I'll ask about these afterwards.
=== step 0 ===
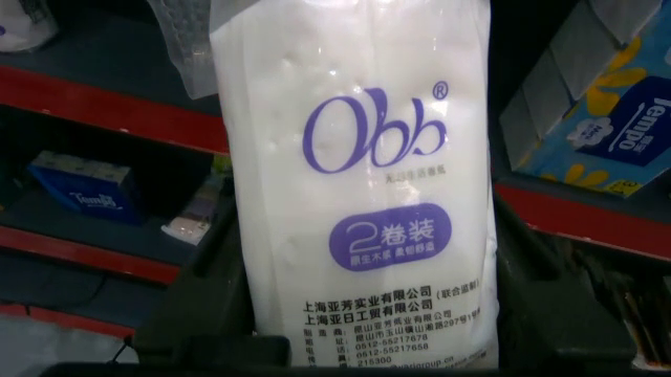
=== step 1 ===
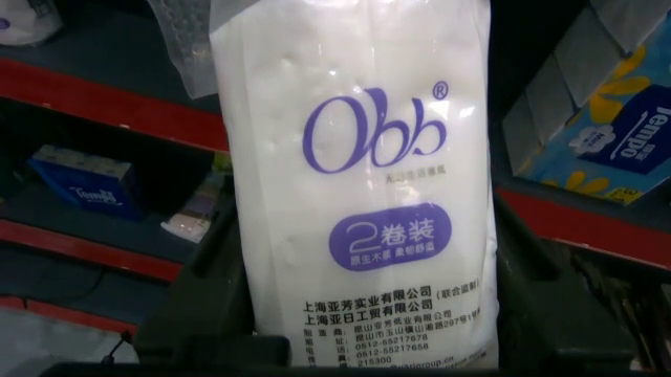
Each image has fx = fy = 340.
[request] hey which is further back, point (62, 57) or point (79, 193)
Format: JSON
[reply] {"result": "point (79, 193)"}
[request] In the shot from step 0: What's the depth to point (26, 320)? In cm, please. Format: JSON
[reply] {"result_cm": 97.9}
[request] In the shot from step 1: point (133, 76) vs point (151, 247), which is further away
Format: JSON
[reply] {"result": "point (151, 247)"}
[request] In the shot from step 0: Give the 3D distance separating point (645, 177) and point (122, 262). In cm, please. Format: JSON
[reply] {"result_cm": 83.9}
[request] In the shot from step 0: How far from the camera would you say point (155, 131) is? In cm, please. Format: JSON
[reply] {"result_cm": 35.1}
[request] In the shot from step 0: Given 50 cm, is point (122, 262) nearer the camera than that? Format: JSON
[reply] {"result": false}
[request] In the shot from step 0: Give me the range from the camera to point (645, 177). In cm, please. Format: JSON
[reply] {"result_cm": 35.6}
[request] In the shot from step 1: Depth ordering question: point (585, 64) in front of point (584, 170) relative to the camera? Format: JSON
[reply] {"result": true}
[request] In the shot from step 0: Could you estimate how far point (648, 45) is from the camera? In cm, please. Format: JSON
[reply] {"result_cm": 25.2}
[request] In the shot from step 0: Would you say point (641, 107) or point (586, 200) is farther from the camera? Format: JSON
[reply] {"result": "point (586, 200)"}
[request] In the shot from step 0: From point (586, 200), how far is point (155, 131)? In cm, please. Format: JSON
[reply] {"result_cm": 46.8}
